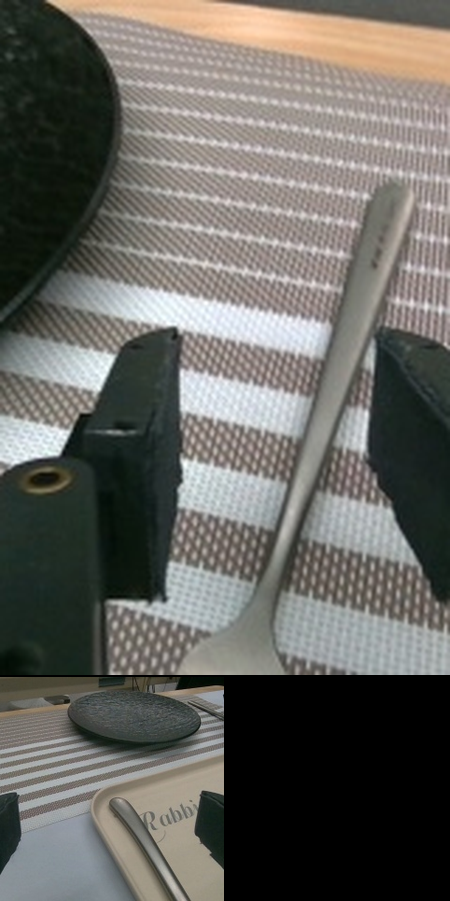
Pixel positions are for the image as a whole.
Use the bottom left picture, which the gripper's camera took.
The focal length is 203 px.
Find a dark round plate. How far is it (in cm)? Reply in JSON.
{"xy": [134, 714], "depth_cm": 35.0}
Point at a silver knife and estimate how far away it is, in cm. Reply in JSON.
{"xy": [146, 840], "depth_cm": 16.1}
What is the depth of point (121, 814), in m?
0.18
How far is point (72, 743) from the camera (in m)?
0.29
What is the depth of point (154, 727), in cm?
31.6
